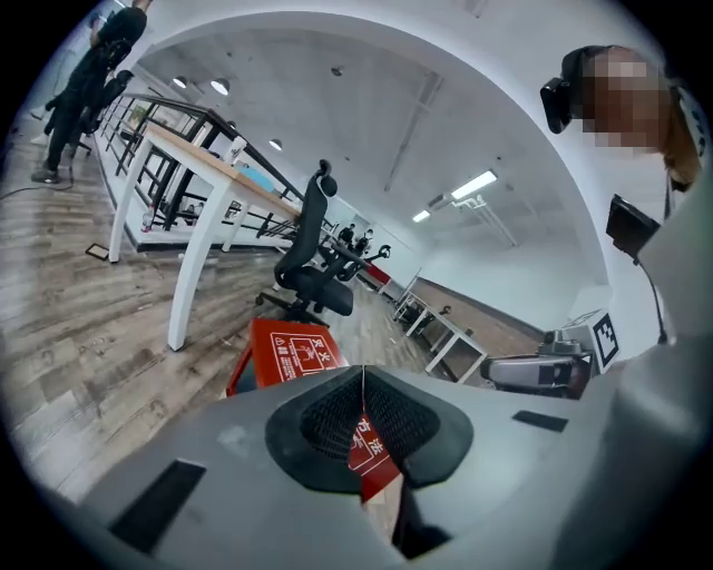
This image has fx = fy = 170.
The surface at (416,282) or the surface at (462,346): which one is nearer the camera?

The surface at (462,346)

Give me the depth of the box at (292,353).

1ft

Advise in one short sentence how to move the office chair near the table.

Push it slowly by its backrest so it rolls without tipping.

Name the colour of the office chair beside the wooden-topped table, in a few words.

Black

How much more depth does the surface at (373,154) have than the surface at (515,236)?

5ft

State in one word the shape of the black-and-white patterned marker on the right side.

Square

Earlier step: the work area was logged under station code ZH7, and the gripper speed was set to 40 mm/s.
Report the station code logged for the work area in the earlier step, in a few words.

Station code ZH7

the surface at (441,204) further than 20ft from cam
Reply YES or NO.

NO

